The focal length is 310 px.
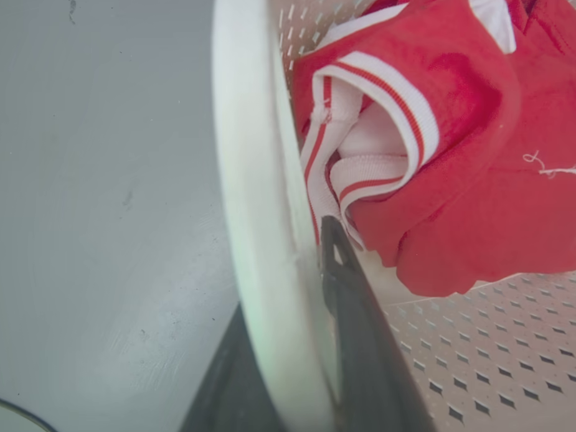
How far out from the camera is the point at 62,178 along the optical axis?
265mm

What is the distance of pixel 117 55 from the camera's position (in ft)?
0.95

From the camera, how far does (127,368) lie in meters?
0.25

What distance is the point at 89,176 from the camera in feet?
0.87

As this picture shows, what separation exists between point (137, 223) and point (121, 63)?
6.21 inches

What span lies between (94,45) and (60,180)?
13.4 centimetres

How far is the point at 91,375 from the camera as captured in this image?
250mm

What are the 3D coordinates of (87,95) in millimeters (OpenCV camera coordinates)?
(-189, -114, 297)

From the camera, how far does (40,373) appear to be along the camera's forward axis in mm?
255

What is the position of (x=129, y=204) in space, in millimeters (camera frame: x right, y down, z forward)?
(-129, -10, 260)

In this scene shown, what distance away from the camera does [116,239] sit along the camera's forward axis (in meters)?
0.26

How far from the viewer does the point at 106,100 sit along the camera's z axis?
0.30 meters

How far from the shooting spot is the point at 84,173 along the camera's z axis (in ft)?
0.87

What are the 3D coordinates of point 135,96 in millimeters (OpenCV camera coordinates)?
(-144, -114, 297)
